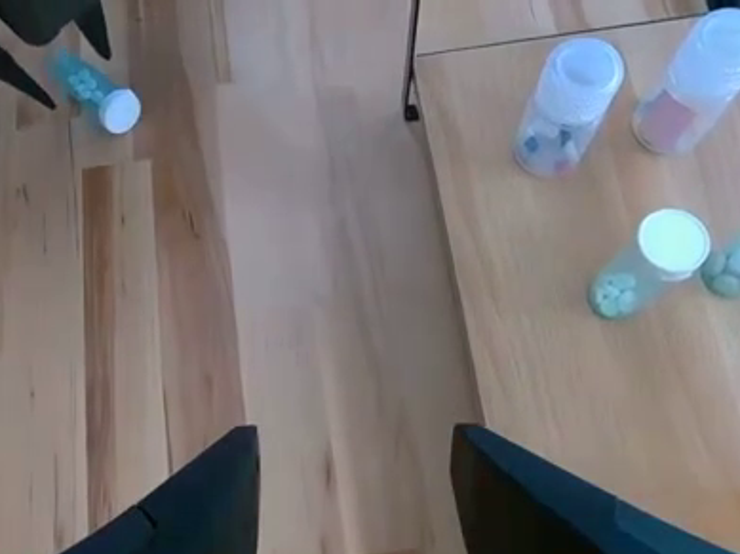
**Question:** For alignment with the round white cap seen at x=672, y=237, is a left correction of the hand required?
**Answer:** no

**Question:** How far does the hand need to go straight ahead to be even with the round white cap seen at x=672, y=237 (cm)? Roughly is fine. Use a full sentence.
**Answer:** The approach-axis offset between the TCP and the round white cap seen at x=672, y=237 is 13 cm.

